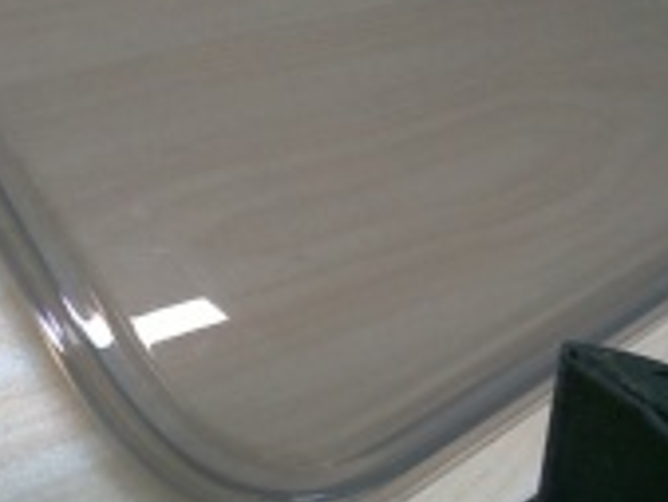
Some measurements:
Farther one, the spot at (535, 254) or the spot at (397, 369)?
the spot at (535, 254)
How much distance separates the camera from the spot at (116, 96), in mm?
approximately 167 millimeters
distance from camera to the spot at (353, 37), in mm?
approximately 213 millimeters
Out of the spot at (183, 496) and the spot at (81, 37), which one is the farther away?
the spot at (81, 37)
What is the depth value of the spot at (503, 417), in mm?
approximately 176 millimeters
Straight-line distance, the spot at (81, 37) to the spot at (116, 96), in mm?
approximately 15 millimeters
